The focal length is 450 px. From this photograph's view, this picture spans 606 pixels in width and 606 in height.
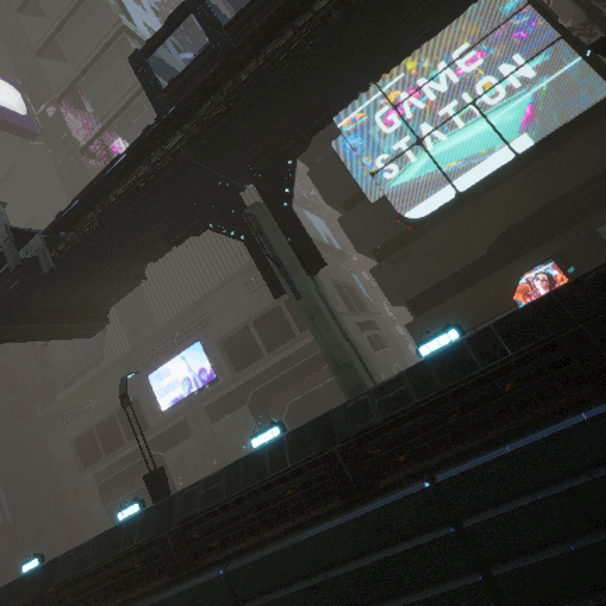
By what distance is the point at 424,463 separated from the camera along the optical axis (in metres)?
10.9

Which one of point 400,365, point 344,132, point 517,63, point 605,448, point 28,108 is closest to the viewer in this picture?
point 605,448

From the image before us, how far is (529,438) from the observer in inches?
374

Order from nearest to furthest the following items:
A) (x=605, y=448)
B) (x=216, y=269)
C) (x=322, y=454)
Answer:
(x=605, y=448) → (x=322, y=454) → (x=216, y=269)

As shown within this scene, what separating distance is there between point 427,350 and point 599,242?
1072 cm

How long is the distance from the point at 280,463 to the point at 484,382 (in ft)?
18.0

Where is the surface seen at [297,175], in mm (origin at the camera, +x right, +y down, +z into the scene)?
(-1067, -19906, 68783)

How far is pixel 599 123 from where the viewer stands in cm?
1841

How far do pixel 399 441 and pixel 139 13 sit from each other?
45308 millimetres

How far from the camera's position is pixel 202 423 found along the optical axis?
29796 millimetres

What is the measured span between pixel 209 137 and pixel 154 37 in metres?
4.05

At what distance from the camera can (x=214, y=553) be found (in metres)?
12.6

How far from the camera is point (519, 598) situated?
31.1ft

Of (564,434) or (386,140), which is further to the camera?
(386,140)

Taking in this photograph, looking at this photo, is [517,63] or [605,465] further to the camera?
[517,63]

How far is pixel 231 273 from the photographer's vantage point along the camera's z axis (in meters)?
29.4

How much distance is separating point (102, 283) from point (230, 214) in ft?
23.0

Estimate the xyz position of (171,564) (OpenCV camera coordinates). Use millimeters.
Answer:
(-3864, 7552, 13111)

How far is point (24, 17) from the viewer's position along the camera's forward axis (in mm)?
38253

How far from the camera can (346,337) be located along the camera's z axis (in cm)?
1523

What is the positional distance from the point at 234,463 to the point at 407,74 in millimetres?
18349

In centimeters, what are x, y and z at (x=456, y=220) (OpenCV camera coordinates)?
(662, -367, 2021)

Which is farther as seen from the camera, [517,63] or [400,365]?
[400,365]
